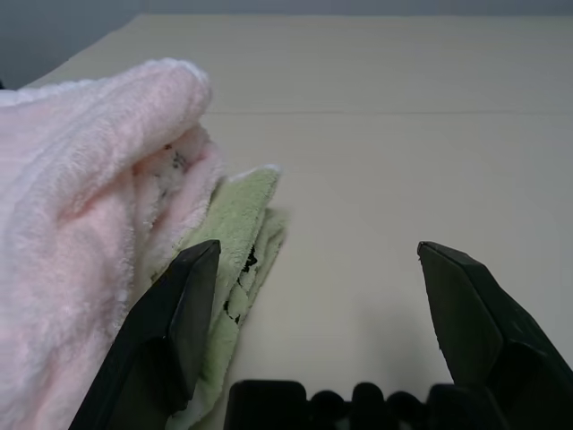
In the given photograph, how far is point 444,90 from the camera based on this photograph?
15.98 inches

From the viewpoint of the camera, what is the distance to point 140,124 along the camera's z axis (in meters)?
0.128

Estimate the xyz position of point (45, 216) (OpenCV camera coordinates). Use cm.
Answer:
(-6.7, -0.1, 9.8)

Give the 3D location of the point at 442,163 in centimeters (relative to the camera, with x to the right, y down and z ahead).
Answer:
(12.6, -4.6, 28.6)

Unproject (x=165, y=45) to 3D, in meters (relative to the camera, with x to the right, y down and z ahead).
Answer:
(-0.183, -0.262, 0.526)

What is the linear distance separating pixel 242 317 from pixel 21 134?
0.383 ft

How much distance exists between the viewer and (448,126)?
13.26 inches

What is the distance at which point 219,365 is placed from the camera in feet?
0.442

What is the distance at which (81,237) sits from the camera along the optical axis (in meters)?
0.098

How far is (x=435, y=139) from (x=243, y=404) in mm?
310

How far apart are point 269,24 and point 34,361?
2.197ft

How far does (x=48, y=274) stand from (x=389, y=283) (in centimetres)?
15.6

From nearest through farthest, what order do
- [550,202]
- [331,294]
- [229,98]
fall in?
[331,294], [550,202], [229,98]

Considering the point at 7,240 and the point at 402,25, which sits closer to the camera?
the point at 7,240

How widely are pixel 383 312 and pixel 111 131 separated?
5.69 inches

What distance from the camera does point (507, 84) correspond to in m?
0.426

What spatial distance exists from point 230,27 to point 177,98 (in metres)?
0.549

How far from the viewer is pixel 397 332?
16.9 centimetres

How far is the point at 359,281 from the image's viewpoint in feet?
0.633

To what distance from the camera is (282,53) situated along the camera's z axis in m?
0.508

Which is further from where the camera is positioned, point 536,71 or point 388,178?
point 536,71

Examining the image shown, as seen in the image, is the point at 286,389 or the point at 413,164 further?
the point at 413,164

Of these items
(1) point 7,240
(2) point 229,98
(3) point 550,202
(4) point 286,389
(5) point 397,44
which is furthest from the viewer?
(5) point 397,44
